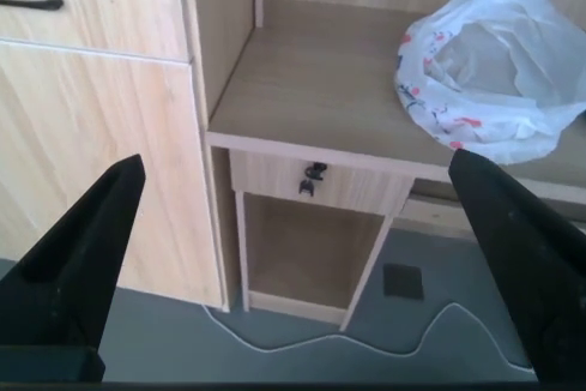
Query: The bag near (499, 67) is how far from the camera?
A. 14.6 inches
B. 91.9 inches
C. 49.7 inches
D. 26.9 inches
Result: D.
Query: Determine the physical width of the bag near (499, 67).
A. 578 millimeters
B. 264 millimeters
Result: B.
